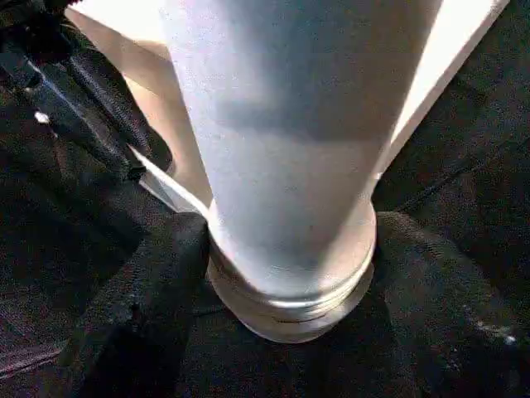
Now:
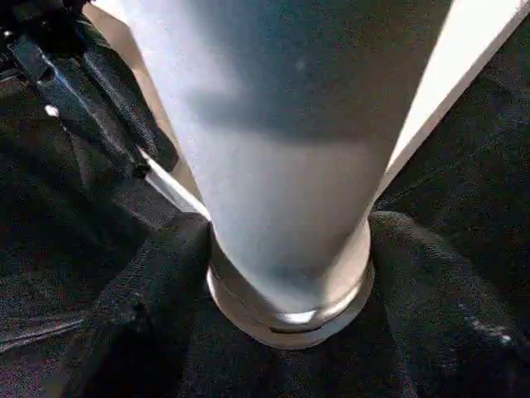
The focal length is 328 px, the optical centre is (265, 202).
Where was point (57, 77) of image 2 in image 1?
[45, 83]
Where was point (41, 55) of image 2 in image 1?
[27, 62]
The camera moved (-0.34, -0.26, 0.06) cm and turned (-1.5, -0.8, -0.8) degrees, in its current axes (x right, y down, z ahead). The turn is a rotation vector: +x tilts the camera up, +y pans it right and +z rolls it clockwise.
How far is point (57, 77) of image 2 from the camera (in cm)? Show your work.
Match in image 1: (45, 83)
Lens distortion: small
Without the rotation = (45, 83) rotated by (1.5, 0.8, 0.8) degrees = (51, 71)
Disparity in x = 51 - 57 = -6 px, too small to triangulate
Depth by eye ≈ 15.9 cm
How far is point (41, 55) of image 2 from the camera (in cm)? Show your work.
Match in image 1: (27, 62)
Lens distortion: small
Without the rotation = (27, 62) rotated by (1.5, 0.8, 0.8) degrees = (33, 50)
Disparity in x = 33 - 41 = -8 px, too small to triangulate
Depth by eye ≈ 16.0 cm
